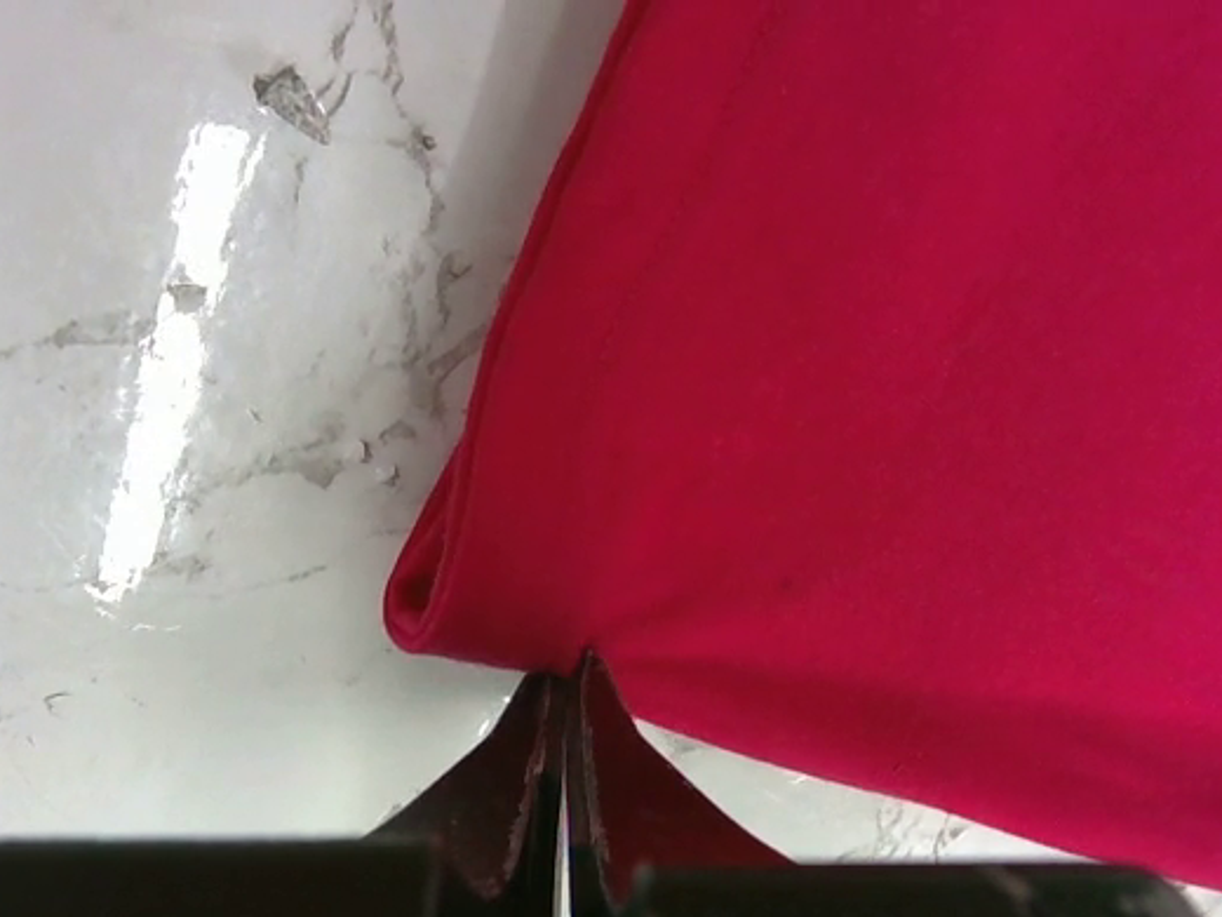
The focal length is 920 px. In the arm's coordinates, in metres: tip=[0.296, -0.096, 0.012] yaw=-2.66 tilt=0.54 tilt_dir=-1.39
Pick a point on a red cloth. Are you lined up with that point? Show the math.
Red cloth: at (894, 417)
Going straight down, the gripper lands at: (561, 673)
Gap right in the image ≈ 0.052 m
Gap up in the image ≈ 0.042 m
Image right, in the arm's axes = (cos(yaw), sin(yaw)) = (cos(-2.66), sin(-2.66)) = (-0.886, -0.463)
Image up, in the arm's axes = (-sin(yaw), cos(yaw)) = (0.463, -0.886)
Move = gap right × image right + gap up × image up = 0.052 × (-0.886, -0.463) + 0.042 × (0.463, -0.886) = (-0.027, -0.061) m
Goal = tip + move = (0.296, -0.096) + (-0.027, -0.061) = (0.269, -0.157) m
Distance to move = √((-0.027)² + (-0.061)²) = 0.067 m
Lined up (within 0.02 m)? 0.067 ≥ 0.02, so no
